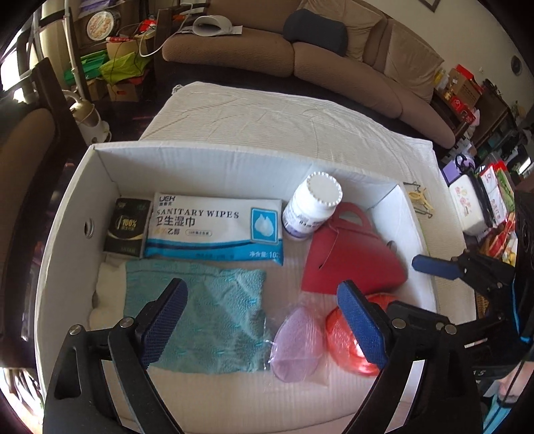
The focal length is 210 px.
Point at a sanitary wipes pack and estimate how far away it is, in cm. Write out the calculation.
Pixel: (188, 226)
Endpoints: (213, 260), (217, 198)
Size in pixels = sqrt((217 - 213)^2 + (260 - 198)^2) = 62 px
Actual size: about 7.2 cm
Distance from the camera = focal length * actual size / size in pixels = 210 * 7.2 / 62 = 24.4 cm
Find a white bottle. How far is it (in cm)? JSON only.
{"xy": [316, 199], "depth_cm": 19.2}
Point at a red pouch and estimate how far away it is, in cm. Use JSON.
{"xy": [345, 250], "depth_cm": 20.2}
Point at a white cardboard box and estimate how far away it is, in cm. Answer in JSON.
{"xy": [266, 174], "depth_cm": 22.3}
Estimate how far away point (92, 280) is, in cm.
16.8
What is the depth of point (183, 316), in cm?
19.2
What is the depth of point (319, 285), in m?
0.210
